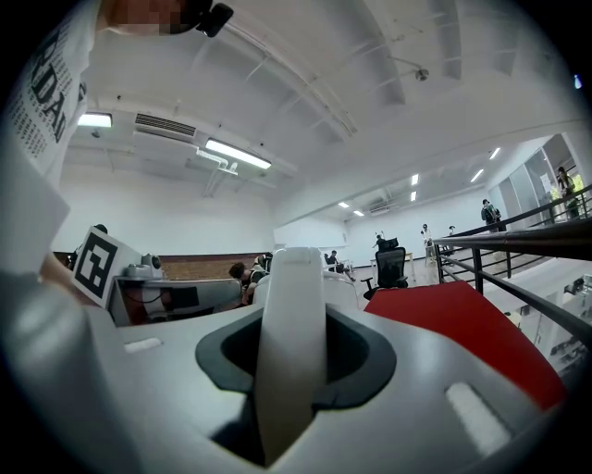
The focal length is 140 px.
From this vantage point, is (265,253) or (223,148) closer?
(223,148)

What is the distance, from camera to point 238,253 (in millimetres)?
3105

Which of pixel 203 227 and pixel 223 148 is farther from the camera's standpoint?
pixel 203 227

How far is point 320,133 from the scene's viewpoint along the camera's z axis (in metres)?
2.384

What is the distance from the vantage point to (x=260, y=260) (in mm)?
2267

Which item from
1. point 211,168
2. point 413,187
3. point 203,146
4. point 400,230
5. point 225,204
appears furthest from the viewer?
point 400,230

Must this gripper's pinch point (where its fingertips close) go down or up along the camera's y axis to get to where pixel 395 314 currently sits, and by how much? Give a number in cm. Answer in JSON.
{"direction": "down", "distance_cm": 31.6}

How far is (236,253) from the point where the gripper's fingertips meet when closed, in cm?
332.7

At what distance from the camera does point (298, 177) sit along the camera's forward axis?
10.936ft

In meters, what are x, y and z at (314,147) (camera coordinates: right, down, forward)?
(0.362, -1.905, 2.736)

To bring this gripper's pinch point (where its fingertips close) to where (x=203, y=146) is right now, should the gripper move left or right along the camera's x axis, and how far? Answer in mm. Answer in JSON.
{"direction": "left", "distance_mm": 1488}

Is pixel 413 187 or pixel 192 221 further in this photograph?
pixel 413 187

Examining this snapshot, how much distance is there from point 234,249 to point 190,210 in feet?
4.273

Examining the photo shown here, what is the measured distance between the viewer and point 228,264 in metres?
2.948

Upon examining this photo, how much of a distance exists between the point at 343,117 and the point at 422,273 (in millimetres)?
4407

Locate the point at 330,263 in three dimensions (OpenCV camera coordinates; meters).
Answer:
(1.171, 1.031, 4.908)

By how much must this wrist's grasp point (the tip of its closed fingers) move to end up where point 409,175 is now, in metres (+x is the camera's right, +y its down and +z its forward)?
(1.810, -1.021, 1.701)

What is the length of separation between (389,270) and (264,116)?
3.110 metres

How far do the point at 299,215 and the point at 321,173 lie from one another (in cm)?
108.5

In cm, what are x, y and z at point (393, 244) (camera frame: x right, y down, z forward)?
(140.9, 14.7, 182.4)

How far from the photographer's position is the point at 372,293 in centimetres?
172.1

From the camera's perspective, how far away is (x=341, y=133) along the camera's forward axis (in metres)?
2.305

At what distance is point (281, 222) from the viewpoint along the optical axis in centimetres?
372.0

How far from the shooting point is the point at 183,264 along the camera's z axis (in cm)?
225.2

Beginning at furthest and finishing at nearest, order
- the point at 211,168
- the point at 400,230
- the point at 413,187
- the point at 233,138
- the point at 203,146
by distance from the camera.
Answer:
the point at 400,230, the point at 413,187, the point at 211,168, the point at 233,138, the point at 203,146

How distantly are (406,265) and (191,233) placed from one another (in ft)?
22.266

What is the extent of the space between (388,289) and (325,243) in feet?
15.580
